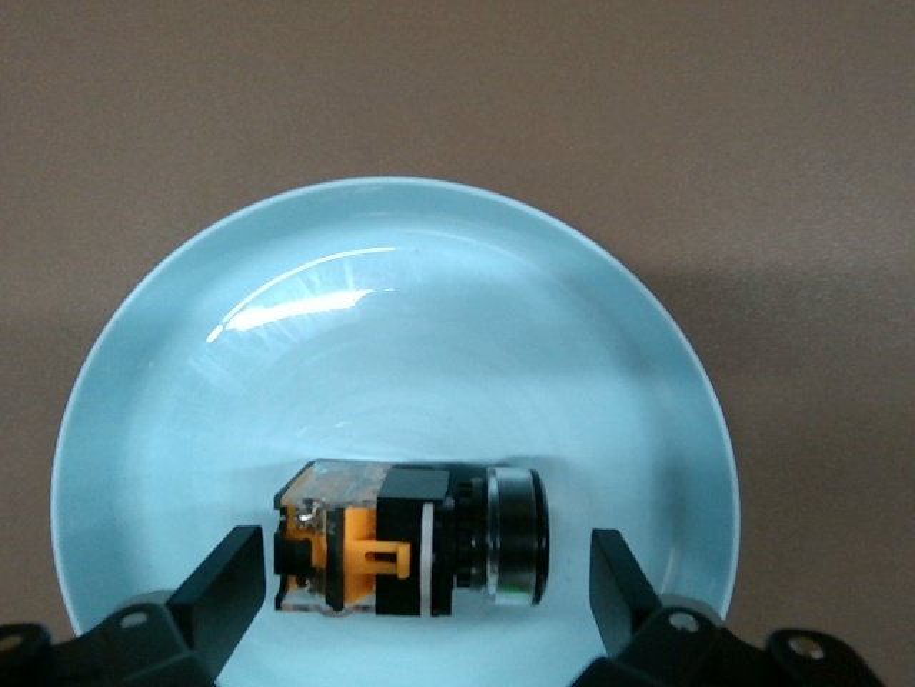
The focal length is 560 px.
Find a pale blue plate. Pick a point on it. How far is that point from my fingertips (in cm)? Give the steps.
Where the fingertips would meet: pixel (427, 559), depth ≈ 16.4 cm
Pale blue plate: pixel (360, 318), depth ≈ 15.6 cm
Forward = object depth - fingertip depth = 15.6 - 16.4 = -0.8 cm
Right of the fingertips ≈ -1.8 cm
Down from the fingertips ≈ -7.1 cm
Distance = sqrt(forward^2 + right^2 + down^2) = sqrt((-0.8)^2 + (-1.8)^2 + (-7.1)^2) = 7.4 cm
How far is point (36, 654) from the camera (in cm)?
9.5
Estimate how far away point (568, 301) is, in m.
0.152
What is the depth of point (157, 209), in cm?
16.3
